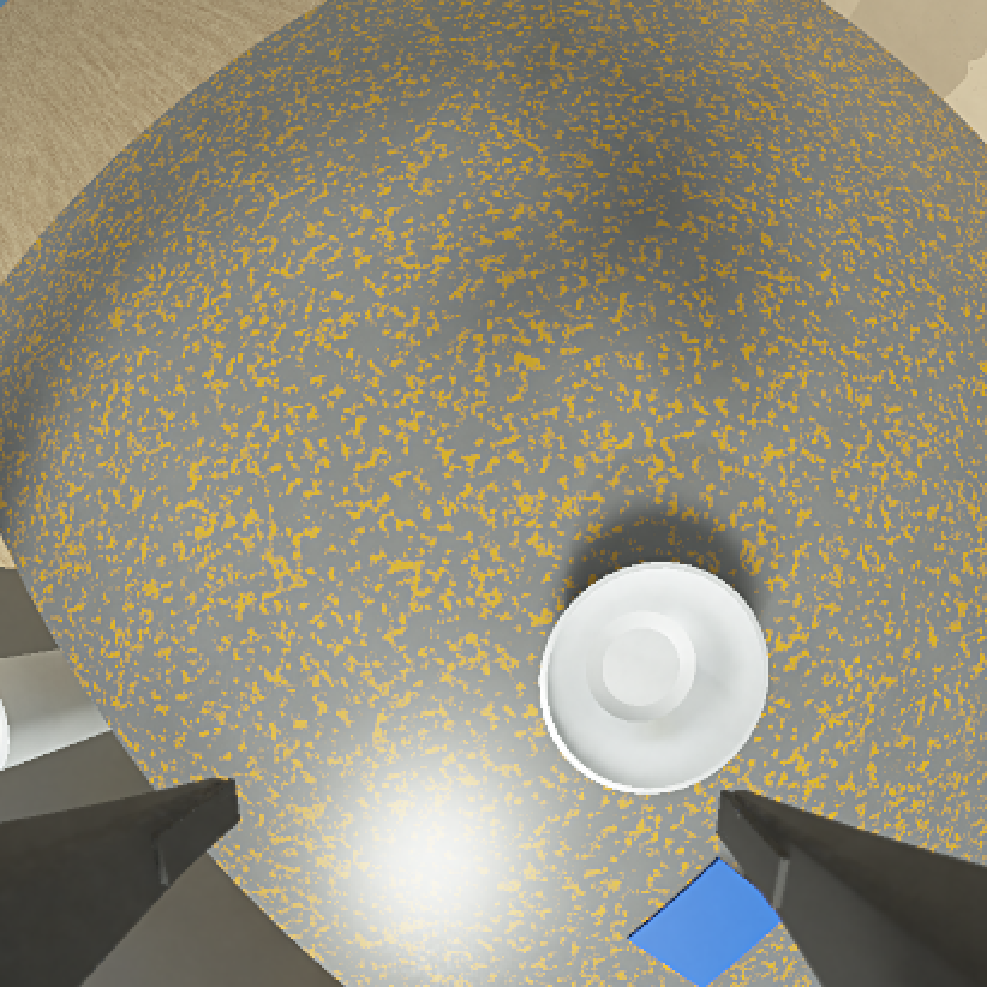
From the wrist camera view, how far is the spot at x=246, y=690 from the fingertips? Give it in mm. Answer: 254 millimetres
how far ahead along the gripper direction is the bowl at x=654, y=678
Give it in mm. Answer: 195 millimetres
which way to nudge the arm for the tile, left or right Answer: Right
